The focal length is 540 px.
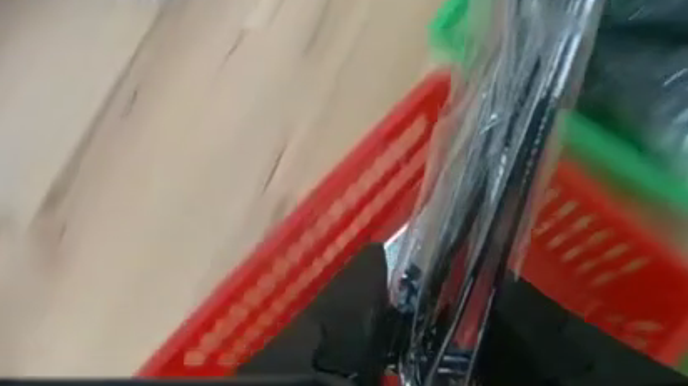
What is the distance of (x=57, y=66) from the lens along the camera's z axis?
10.73 inches

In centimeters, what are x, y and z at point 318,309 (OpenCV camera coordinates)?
(-0.3, 1.6, 7.5)

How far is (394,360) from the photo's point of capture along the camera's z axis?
73mm

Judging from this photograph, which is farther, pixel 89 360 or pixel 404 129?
pixel 89 360

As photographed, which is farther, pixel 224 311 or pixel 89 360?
pixel 89 360

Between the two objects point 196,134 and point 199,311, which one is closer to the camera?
point 199,311

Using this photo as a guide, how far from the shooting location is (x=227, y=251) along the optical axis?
240 millimetres

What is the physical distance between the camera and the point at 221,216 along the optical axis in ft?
0.80

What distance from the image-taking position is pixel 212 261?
9.43 inches

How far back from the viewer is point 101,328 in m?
0.24

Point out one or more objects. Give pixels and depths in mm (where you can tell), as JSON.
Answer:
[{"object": "silvery clear-wrapped packet", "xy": [515, 119]}, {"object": "red basket", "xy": [388, 229], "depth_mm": 226}]

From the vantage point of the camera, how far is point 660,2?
0.17 m

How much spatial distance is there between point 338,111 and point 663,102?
131 mm

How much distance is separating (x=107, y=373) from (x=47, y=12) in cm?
18.2

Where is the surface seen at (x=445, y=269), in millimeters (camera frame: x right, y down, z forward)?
(13, 10, 69)

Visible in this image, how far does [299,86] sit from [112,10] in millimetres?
108

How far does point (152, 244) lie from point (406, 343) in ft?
0.64

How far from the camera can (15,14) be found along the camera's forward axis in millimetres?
283
